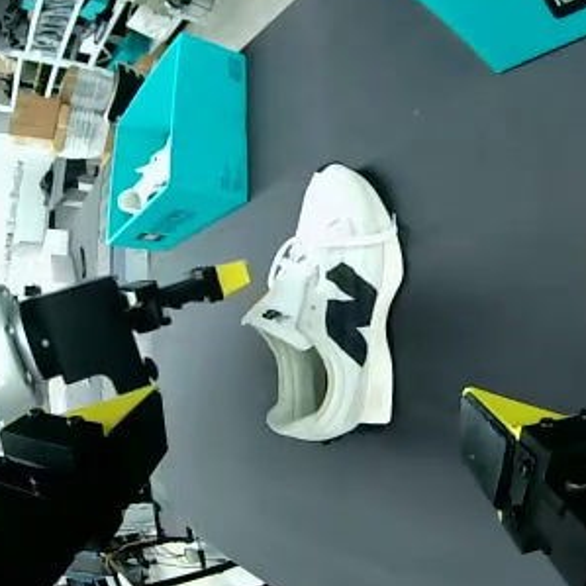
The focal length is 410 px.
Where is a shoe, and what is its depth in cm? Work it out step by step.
Location: (338, 302)
Edges: (311, 442), (334, 163)
Size in the image = √((334 − 311)² + (442 − 163)²) = 280 px
Actual size ≈ 28.8 cm
Depth = focal length × actual size / size in the image = 410 × 28.8 / 280 = 42.2 cm
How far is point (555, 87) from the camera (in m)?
0.301
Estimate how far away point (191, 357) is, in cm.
75.9
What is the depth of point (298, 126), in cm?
56.8
